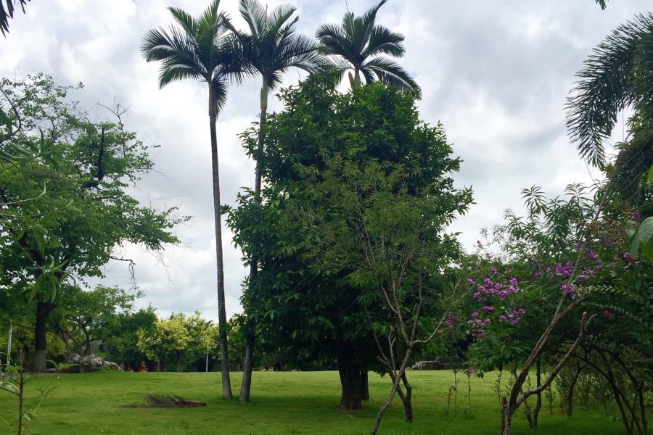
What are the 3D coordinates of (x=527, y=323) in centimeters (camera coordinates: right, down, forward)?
(333, 176, 884)

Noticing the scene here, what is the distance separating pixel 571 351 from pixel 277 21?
15921mm

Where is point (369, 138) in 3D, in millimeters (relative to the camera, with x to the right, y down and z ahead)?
(1238, -2278, 15320)

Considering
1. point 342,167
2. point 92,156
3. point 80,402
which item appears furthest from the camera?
point 92,156

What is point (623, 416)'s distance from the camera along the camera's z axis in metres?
9.42

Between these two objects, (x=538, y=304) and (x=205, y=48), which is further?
(x=205, y=48)

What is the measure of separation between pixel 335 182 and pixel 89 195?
1343 centimetres

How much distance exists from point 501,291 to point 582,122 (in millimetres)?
7118

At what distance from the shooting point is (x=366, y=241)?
12.2 m

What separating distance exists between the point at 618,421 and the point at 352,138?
943 cm

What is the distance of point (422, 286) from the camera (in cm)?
1209

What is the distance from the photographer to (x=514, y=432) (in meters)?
11.4

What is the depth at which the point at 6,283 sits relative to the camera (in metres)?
21.1

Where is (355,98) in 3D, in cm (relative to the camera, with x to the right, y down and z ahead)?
(91, -377, 1688)

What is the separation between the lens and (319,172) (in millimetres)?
14242

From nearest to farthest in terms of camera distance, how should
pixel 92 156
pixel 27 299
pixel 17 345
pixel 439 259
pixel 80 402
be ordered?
pixel 439 259 < pixel 80 402 < pixel 27 299 < pixel 92 156 < pixel 17 345

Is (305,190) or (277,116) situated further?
(277,116)

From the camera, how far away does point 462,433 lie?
1155 cm

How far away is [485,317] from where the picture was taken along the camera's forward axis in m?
9.78

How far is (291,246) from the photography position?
43.5ft

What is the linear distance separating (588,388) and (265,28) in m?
15.2

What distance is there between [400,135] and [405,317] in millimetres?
5366

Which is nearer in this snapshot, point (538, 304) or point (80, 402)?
point (538, 304)
